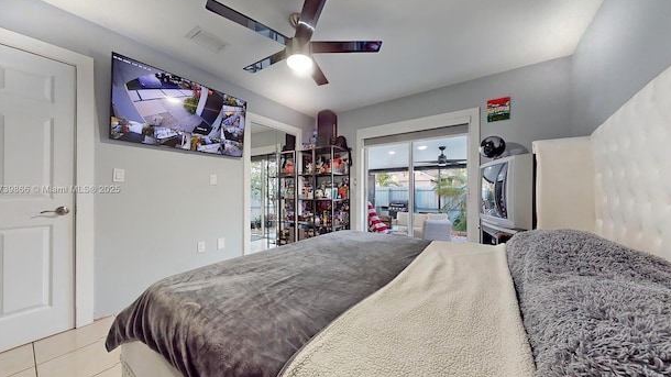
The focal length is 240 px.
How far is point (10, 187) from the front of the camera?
1.56 meters

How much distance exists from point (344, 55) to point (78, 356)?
10.1 ft

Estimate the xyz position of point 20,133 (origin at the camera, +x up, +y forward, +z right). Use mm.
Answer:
(375, 1592, -2147)

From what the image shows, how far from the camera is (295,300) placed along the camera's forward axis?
803 mm

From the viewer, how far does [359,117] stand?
3.81 metres

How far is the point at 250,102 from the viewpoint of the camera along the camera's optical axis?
313 cm

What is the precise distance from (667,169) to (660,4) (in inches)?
33.2

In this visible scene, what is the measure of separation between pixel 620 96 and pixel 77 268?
3853 mm

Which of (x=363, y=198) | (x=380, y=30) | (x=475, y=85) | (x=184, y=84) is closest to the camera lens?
(x=380, y=30)

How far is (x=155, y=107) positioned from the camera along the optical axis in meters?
2.19

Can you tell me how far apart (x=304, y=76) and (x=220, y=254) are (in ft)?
7.55

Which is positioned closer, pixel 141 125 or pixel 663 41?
pixel 663 41

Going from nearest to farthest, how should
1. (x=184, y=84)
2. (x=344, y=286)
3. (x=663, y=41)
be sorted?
(x=344, y=286)
(x=663, y=41)
(x=184, y=84)

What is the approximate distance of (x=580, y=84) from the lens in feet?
6.96

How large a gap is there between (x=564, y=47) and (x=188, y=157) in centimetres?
379

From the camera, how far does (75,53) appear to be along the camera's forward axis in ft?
5.94

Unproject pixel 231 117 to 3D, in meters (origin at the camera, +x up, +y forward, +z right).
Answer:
(0.84, 2.81, -1.23)

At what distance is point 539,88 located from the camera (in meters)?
2.51

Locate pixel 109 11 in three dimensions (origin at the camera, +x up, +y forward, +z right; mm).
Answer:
(1343, 1792, -1716)

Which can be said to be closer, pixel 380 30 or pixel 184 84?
pixel 380 30

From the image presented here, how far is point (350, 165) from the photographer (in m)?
3.86

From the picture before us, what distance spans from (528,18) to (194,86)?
9.86 feet
